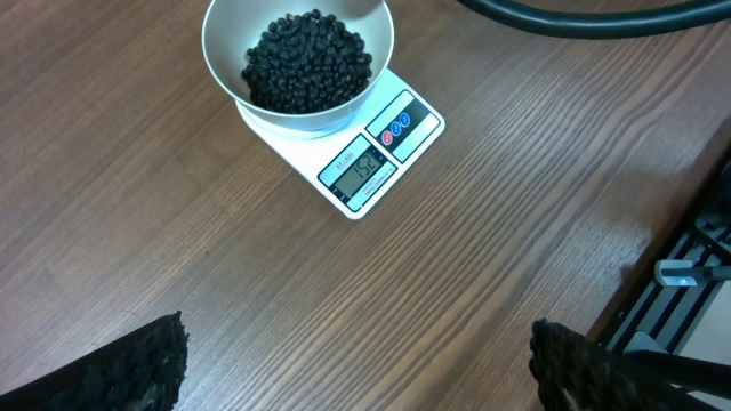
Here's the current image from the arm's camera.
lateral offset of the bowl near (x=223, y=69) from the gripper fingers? Left: 13 centimeters.
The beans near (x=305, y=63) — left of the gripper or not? Yes.
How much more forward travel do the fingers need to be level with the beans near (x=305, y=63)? 31 centimeters.
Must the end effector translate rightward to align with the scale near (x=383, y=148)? Yes.
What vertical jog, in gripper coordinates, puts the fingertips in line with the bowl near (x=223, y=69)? Up: 4 centimeters.
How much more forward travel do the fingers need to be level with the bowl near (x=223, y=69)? 29 centimeters.
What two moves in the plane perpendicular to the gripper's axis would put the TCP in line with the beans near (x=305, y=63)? Left: 6 centimeters, up: 4 centimeters.
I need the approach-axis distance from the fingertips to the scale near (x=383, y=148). 31 centimeters.
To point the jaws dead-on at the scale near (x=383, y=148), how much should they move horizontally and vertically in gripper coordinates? Right: 2 centimeters, down: 5 centimeters.
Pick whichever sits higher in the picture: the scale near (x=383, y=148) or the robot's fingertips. The scale near (x=383, y=148).
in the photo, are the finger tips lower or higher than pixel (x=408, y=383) Higher.
